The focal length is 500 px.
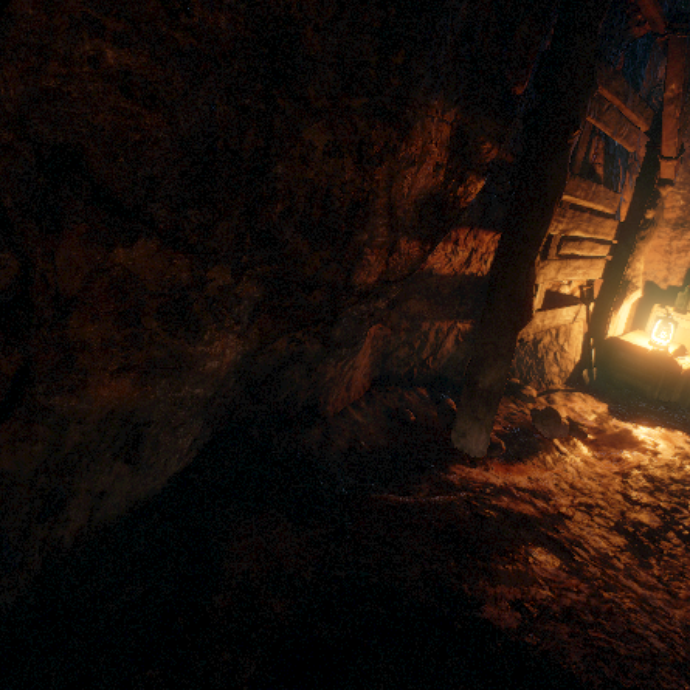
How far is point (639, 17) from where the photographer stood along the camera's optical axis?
4174mm

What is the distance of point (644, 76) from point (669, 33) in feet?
7.85

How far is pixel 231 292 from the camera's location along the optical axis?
3.08 meters

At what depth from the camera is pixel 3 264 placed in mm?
1979

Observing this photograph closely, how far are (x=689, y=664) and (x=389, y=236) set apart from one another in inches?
114

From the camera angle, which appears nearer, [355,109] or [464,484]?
[355,109]

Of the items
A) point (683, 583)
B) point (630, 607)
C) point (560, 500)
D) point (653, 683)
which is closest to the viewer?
point (653, 683)

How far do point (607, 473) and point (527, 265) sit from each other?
204 cm

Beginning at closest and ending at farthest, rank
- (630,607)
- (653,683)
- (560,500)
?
(653,683)
(630,607)
(560,500)

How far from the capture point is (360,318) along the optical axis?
3.93 m

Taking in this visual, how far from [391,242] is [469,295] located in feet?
5.70

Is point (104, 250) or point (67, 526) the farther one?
point (67, 526)

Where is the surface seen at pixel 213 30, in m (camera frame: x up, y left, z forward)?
(1.42, 0.59, 2.15)

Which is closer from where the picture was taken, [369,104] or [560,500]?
[369,104]

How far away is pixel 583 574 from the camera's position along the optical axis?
2.88m

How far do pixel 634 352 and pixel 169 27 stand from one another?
6084mm

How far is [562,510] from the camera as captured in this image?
3.66 metres

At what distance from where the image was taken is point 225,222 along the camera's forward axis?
2776 millimetres

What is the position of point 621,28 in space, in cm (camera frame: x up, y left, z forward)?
(302, -263, 422)

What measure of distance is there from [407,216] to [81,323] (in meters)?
2.15

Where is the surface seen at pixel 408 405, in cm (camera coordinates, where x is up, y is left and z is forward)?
(-54, -61, 467)

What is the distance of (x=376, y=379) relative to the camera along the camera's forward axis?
16.0 feet

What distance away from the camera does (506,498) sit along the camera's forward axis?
11.6ft
